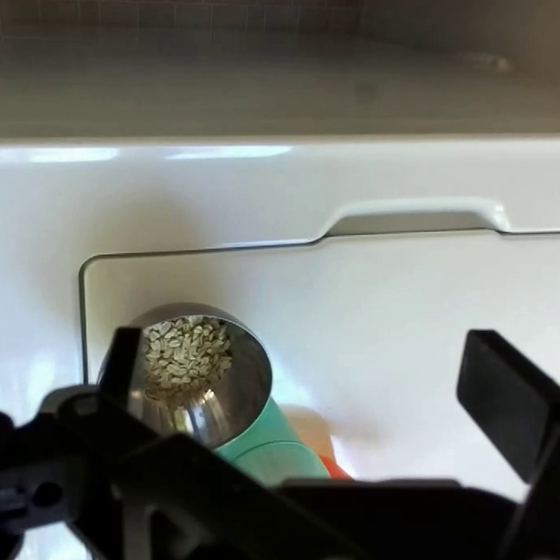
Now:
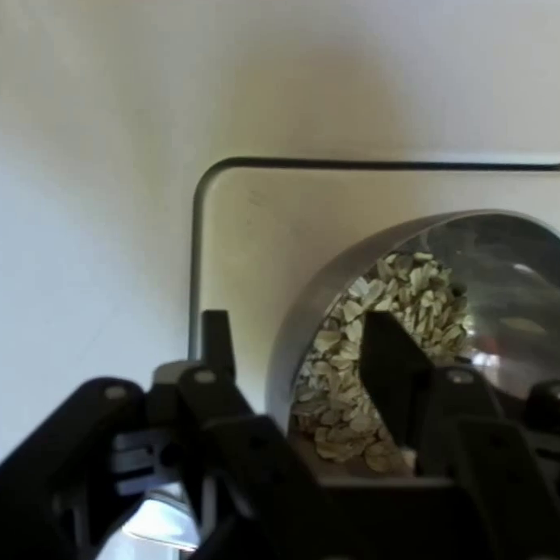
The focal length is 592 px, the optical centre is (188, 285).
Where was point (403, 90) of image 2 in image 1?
[198, 214]
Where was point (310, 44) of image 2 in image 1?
[137, 199]
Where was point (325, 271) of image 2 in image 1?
[149, 309]
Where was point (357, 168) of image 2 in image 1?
[173, 252]
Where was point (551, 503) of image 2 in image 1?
on the gripper
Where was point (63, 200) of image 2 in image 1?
[8, 282]
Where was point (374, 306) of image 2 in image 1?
[166, 332]
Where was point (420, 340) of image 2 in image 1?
[196, 346]
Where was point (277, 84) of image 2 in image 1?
[119, 219]
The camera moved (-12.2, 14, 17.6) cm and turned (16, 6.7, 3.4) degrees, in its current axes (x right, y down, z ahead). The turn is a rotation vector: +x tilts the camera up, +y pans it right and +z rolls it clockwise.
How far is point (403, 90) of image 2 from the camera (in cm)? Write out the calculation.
Same point in image 1: (198, 214)
Lens distortion: small
Without the rotation = (198, 214) rotated by (-16, -6.7, -3.4) degrees = (129, 382)
Parallax in y = 382 - 90 = 292 px
Pixels from centre = 382 - 285 = 97 px
Depth = (focal length · move down - pixels from centre · move ahead) / parallax = (592 · 14 - 97 · 17.6) / 292 = (8288 - 1707.2) / 292 = 6580.8 / 292 = 22.5 cm
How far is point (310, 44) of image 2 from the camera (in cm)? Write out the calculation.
Same point in image 1: (137, 199)
Lens distortion: small
Without the rotation = (137, 199) rotated by (-16, -6.7, -3.4) degrees = (66, 371)
Parallax in y = 371 - 44 = 327 px
Pixels from centre = 371 - 285 = 86 px
Depth = (focal length · move down - pixels from centre · move ahead) / parallax = (592 · 14 - 86 · 17.6) / 327 = (8288 - 1513.6) / 327 = 6774.4 / 327 = 20.7 cm
